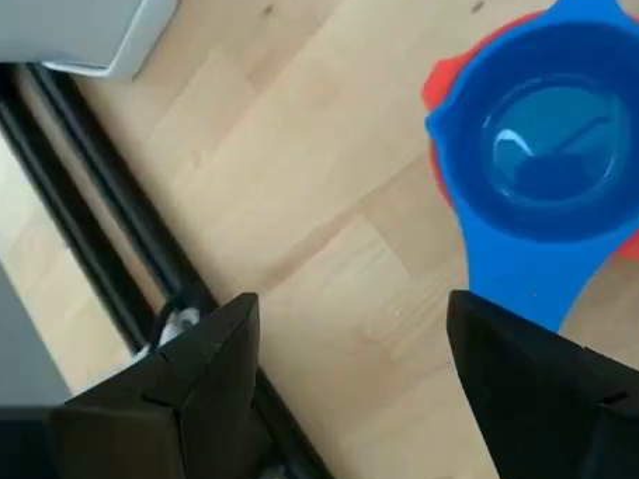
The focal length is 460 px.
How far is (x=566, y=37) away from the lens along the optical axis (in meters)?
0.158

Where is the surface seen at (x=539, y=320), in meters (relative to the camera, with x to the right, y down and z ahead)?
(0.080, 0.030, 0.166)

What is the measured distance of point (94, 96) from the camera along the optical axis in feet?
1.063

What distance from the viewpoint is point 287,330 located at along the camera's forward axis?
27.7 cm

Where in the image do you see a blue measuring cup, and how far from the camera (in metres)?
[561,122], 0.183 metres

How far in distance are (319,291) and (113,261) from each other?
0.152 meters

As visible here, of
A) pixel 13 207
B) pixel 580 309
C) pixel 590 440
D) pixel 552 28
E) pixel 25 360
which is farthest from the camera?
pixel 25 360

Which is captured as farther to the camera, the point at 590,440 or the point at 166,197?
the point at 166,197

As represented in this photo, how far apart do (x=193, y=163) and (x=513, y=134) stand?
0.632 feet

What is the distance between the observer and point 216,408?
0.075 m

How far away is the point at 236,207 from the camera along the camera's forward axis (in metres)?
0.283

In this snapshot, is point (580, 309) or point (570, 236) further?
point (580, 309)

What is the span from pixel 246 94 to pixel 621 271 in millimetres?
216

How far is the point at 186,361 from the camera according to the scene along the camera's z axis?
0.070 meters

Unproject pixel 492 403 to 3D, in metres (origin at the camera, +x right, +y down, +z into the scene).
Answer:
(0.033, 0.031, 0.087)

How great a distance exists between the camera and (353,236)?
0.830 ft

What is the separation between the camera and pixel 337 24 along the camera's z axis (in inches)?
9.62

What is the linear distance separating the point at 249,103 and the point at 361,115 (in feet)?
0.236
